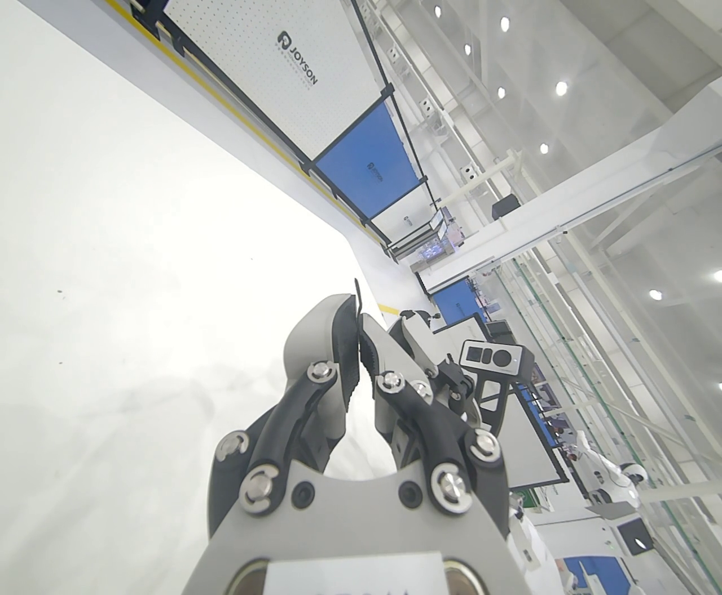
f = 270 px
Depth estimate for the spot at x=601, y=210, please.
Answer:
About 246.8 centimetres
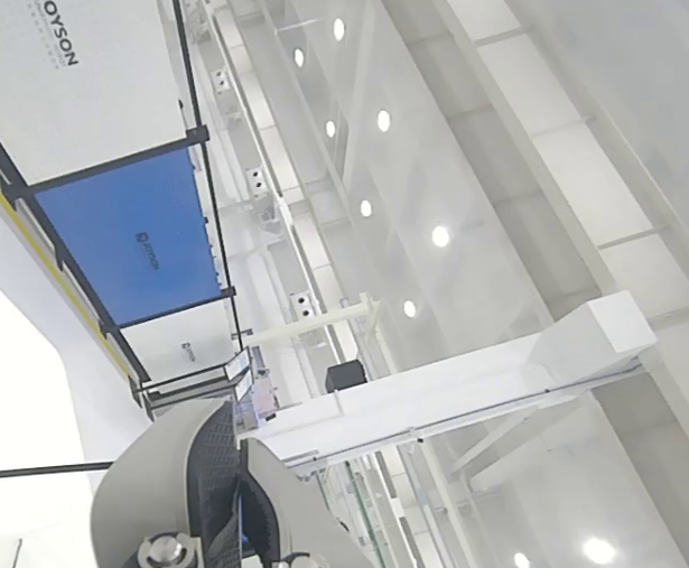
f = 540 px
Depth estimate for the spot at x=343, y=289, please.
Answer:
About 565.5 centimetres
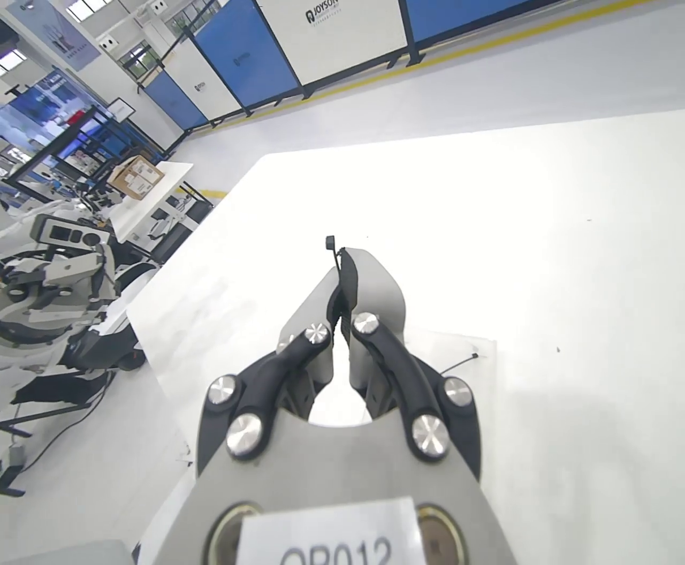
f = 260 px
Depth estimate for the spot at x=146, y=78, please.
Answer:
About 378.0 centimetres
